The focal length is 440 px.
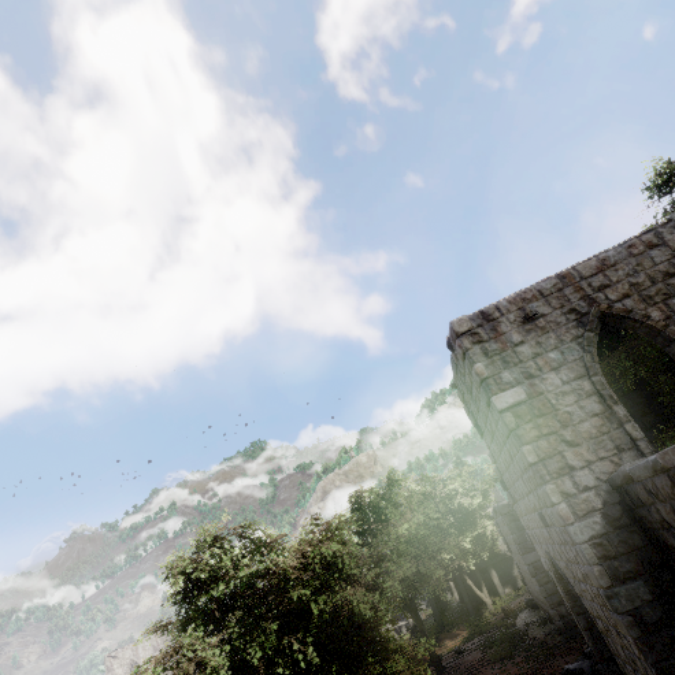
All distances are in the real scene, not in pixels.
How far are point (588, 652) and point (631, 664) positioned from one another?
613cm

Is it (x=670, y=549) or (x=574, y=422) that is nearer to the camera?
(x=670, y=549)

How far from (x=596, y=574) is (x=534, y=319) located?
539 cm

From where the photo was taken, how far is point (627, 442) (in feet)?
28.2

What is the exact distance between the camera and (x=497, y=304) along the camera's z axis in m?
10.6

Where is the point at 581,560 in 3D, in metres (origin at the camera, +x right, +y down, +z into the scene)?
(4.91, 4.55, 8.44)

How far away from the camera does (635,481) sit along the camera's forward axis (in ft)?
23.7

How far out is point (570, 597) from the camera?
451 inches

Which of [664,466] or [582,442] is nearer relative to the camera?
[664,466]

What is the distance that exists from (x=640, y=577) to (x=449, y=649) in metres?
21.4

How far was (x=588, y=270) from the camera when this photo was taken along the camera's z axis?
410 inches

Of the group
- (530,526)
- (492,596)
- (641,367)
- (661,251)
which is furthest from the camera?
(492,596)

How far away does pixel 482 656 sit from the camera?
16889mm

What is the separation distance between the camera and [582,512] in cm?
825

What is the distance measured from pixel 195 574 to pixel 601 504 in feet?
25.6

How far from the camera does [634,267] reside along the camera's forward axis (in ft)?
33.3

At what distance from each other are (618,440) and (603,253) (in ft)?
14.6

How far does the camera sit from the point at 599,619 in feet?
30.1

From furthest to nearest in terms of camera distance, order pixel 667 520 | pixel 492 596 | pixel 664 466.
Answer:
pixel 492 596
pixel 667 520
pixel 664 466

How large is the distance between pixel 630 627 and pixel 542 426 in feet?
12.5

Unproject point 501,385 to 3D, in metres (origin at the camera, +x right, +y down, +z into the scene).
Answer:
(3.67, 1.14, 9.74)

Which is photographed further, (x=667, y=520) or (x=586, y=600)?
(x=586, y=600)

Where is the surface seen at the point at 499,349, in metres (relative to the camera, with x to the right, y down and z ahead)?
(3.72, 0.35, 10.12)
